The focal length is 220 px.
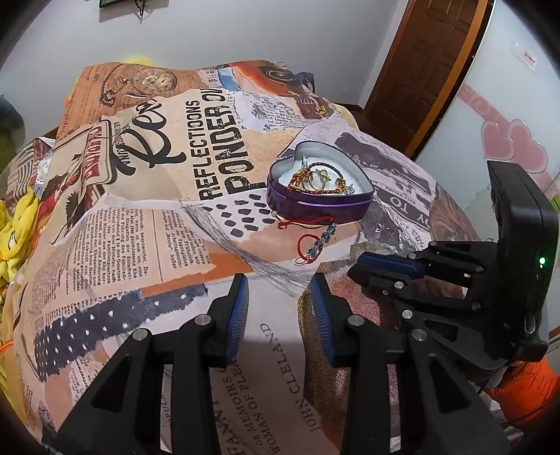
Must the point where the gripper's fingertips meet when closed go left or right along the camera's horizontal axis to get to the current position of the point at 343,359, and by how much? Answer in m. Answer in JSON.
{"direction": "right", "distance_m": 0.022}

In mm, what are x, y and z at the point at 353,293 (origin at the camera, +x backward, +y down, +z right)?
(-160, 54, 58)

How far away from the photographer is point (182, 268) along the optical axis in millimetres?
125

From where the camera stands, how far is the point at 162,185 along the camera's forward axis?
0.625 ft

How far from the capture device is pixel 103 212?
128 mm

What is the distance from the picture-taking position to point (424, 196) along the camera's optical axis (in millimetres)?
253

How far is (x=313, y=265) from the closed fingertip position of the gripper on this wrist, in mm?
51

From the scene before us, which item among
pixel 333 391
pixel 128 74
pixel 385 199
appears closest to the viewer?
pixel 333 391

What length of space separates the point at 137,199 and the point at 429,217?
0.324 meters

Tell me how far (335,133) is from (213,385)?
35.7 cm

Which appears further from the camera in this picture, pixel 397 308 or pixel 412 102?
pixel 412 102

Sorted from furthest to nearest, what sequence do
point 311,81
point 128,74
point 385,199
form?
point 311,81, point 128,74, point 385,199

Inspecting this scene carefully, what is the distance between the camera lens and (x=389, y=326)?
138mm

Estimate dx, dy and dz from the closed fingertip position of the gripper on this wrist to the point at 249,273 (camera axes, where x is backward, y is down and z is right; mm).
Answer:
(-14, -2, -21)

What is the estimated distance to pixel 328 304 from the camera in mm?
91

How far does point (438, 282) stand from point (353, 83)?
2172mm

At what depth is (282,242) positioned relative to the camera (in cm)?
18.0

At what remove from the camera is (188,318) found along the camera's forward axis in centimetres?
10.5

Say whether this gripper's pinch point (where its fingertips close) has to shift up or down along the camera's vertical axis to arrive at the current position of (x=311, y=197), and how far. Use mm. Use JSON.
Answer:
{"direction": "up", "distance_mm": 58}

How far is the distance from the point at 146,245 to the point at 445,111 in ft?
4.453

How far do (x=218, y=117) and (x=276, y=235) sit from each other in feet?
0.716

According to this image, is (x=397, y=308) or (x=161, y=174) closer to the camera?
(x=397, y=308)

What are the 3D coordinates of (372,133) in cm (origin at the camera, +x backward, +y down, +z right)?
(-178.4, -88.4, 88.0)

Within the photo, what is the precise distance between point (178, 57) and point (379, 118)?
1.835m

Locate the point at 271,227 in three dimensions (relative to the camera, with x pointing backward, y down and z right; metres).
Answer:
(-0.189, 0.001, -0.008)

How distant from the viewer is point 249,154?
25.8 centimetres

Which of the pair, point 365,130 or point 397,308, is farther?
point 365,130
